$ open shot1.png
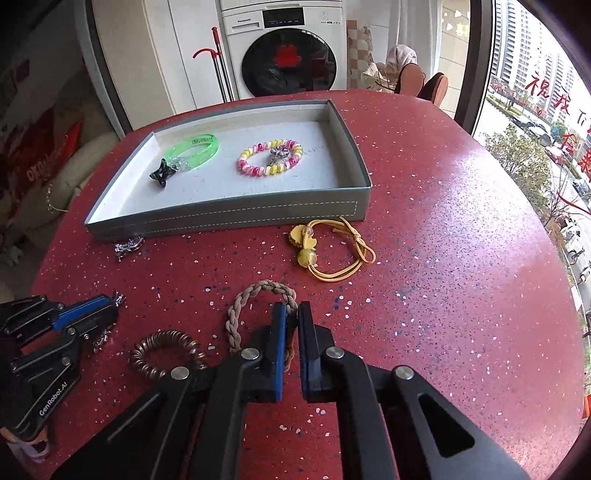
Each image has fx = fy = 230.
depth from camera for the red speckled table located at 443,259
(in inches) 6.1 inches
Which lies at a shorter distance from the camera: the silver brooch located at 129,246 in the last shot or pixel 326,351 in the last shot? pixel 326,351 in the last shot
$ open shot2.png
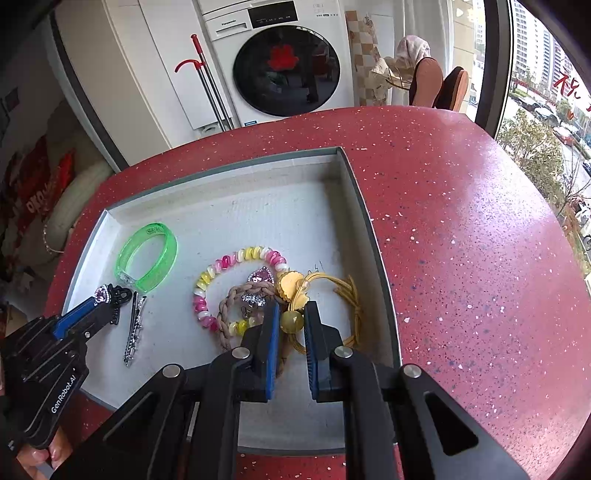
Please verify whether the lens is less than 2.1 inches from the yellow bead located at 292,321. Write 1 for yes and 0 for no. 0
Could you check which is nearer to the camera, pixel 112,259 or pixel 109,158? pixel 112,259
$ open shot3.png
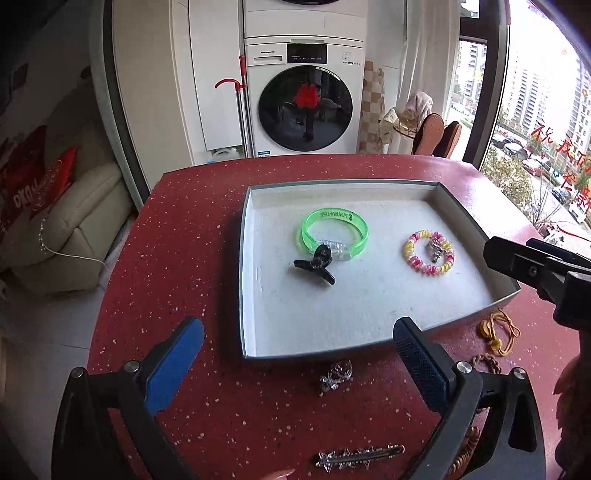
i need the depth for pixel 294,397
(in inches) 5.9 inches
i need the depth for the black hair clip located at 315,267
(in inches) 8.3 inches
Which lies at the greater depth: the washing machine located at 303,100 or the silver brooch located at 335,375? the washing machine
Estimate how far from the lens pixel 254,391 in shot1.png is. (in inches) 2.4 inches
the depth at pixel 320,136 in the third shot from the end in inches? 10.4 inches
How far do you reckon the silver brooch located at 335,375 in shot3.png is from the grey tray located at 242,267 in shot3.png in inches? 4.6 inches
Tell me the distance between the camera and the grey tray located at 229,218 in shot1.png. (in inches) 7.0 inches
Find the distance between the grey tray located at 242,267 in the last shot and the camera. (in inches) 7.5 inches
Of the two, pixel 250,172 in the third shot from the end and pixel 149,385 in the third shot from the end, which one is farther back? pixel 250,172 in the third shot from the end
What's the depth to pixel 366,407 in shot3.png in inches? 5.5 inches
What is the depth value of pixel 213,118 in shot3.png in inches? 38.8 inches
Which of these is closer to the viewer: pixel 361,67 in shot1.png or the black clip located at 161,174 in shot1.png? the black clip located at 161,174 in shot1.png
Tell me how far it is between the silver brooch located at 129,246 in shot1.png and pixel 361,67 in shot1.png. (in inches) 54.6 inches
